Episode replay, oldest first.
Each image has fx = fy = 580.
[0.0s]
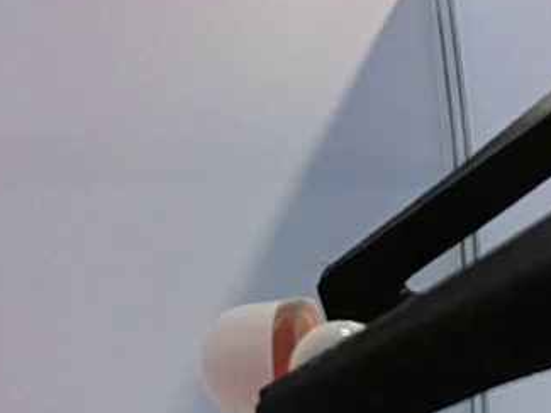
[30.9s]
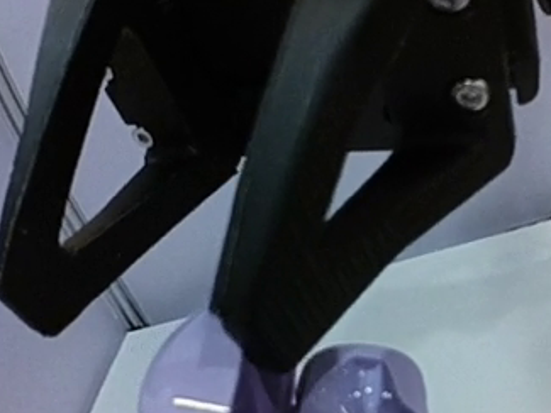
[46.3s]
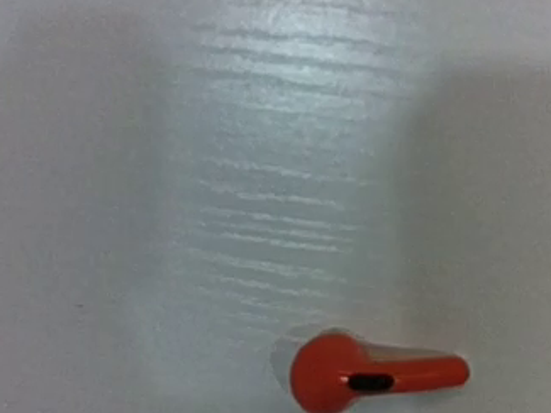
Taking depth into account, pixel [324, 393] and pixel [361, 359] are 0.4 inches apart.
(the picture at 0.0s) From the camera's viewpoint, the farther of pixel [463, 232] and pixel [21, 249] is pixel [21, 249].
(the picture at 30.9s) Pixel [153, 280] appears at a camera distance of 37.5 inches.
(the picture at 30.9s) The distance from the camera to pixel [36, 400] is 28.0 inches.
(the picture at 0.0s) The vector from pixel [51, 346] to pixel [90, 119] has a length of 8.5 inches.
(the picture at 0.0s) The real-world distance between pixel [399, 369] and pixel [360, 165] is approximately 28.3 inches.
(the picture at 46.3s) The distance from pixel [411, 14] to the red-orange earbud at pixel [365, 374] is 2.6 inches.
